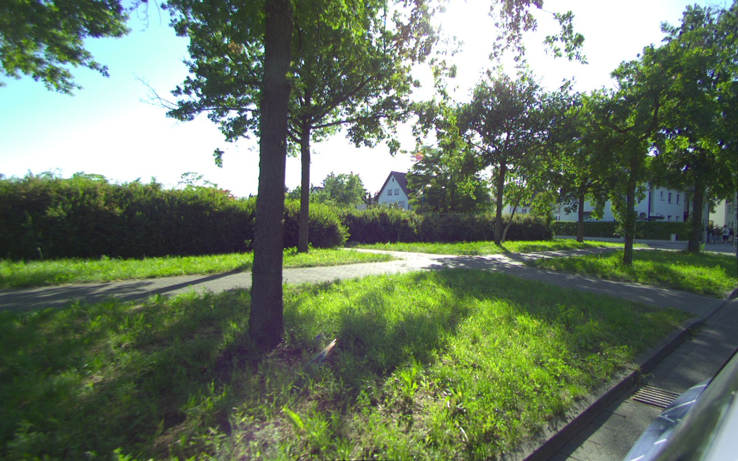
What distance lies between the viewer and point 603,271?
1111 centimetres

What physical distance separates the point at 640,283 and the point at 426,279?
19.0 ft

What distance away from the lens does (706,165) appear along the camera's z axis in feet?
56.0

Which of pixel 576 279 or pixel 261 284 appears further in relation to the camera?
pixel 576 279

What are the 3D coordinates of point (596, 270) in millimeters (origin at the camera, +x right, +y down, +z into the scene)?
(6879, 1271, 11294)

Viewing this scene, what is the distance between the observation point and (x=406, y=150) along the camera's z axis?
1500 centimetres

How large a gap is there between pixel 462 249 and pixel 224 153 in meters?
10.3

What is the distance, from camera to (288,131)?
402 centimetres

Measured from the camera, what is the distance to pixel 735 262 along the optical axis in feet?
43.1

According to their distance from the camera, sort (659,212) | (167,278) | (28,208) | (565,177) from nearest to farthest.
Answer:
(167,278), (28,208), (565,177), (659,212)

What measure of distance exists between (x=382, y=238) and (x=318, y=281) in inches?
722

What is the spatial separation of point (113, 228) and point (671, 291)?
1522 centimetres

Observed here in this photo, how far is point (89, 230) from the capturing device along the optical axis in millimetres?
11485

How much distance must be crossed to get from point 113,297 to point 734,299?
11.8m

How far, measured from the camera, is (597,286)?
886 cm

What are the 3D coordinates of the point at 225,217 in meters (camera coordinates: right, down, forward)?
(-5.06, -0.31, 13.98)

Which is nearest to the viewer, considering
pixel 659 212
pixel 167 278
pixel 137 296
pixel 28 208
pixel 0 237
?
pixel 137 296

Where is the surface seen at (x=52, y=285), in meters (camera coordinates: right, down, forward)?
(-5.44, 1.00, 6.67)

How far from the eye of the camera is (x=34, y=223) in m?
11.1

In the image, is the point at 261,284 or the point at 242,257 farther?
the point at 242,257

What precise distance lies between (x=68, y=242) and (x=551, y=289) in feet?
42.0

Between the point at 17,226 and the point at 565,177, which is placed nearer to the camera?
the point at 17,226

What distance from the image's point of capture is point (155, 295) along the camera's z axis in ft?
20.2
